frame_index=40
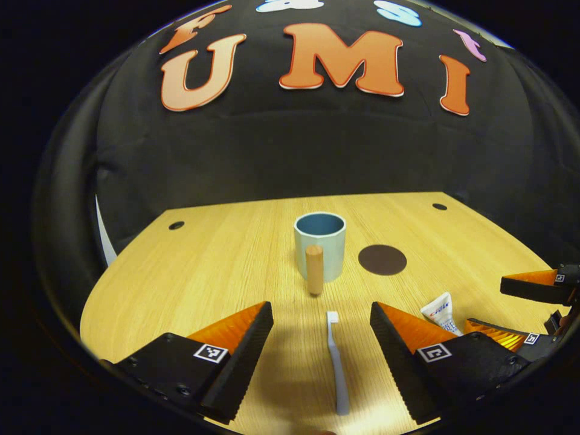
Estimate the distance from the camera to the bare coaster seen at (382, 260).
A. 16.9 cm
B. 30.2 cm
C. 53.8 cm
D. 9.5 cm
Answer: B.
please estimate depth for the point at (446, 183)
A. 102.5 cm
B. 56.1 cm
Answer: B.
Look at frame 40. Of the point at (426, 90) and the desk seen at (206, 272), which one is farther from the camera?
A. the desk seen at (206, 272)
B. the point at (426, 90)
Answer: B.
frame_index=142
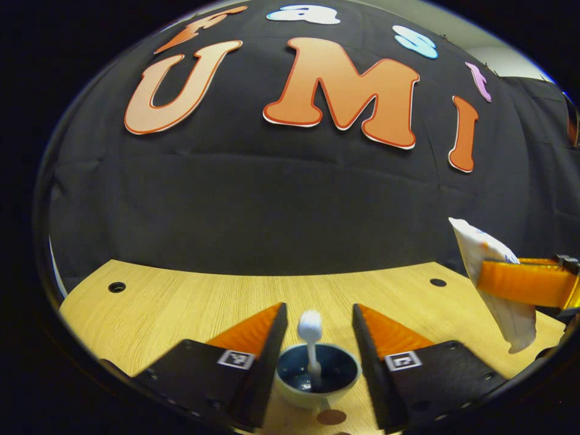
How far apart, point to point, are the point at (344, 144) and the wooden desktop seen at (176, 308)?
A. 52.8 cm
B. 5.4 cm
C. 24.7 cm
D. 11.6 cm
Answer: A.
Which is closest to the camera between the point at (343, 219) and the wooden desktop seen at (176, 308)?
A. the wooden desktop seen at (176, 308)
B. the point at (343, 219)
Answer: A.
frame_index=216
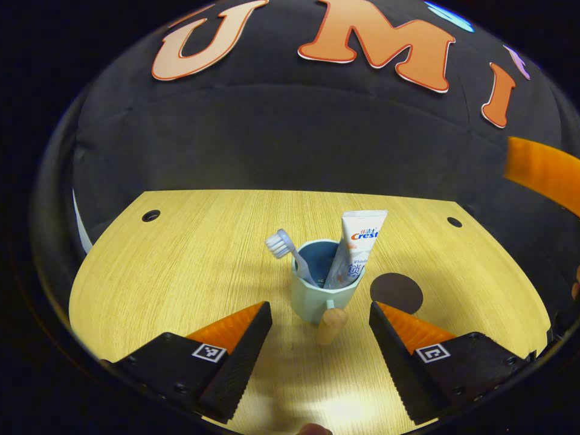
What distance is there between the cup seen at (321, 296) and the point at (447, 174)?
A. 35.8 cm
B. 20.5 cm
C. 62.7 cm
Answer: C.
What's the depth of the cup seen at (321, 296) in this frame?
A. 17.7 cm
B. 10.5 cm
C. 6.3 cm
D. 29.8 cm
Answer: A.
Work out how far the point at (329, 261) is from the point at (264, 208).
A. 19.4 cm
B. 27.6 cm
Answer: B.
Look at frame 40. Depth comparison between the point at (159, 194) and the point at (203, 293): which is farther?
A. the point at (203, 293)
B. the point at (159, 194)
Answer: B.
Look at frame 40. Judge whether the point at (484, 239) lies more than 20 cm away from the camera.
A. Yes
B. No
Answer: A.
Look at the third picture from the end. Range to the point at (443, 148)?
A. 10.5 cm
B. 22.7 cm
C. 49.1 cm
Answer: C.
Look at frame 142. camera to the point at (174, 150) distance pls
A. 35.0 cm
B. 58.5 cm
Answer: A.
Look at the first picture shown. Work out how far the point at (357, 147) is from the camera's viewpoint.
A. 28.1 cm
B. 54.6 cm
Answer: B.
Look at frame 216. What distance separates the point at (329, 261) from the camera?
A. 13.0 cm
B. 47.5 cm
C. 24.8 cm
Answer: C.
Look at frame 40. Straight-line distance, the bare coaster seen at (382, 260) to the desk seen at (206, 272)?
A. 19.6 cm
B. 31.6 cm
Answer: B.
